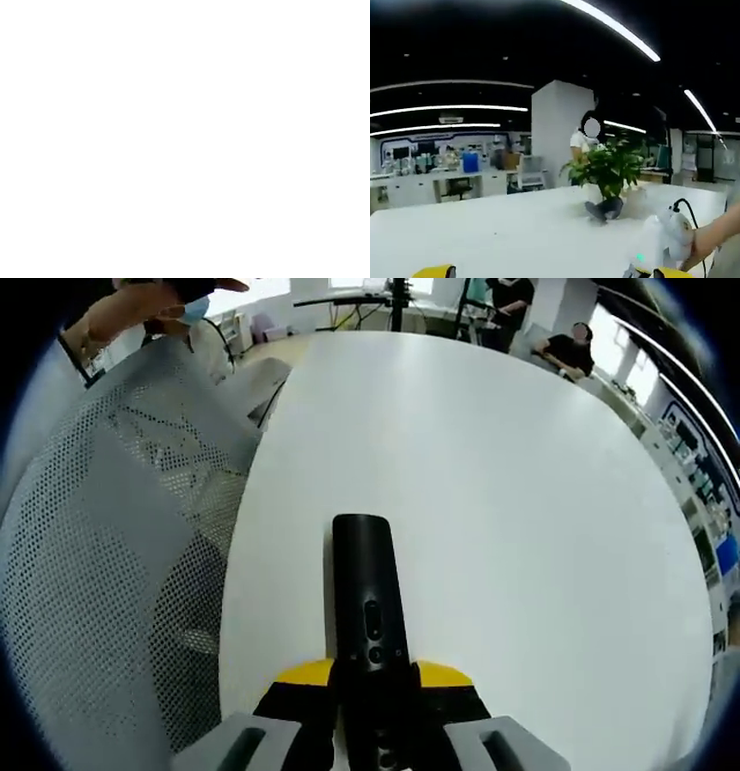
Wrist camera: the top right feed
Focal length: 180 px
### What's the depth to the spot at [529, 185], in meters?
2.895 meters.

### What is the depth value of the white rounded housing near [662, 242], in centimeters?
13.4 centimeters.

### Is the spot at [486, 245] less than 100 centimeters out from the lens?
yes

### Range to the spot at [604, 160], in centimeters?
About 77.1 centimeters.

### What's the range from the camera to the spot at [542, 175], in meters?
Around 3.095 meters.

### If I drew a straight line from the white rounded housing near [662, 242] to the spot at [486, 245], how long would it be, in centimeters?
It's about 50.9 centimeters.

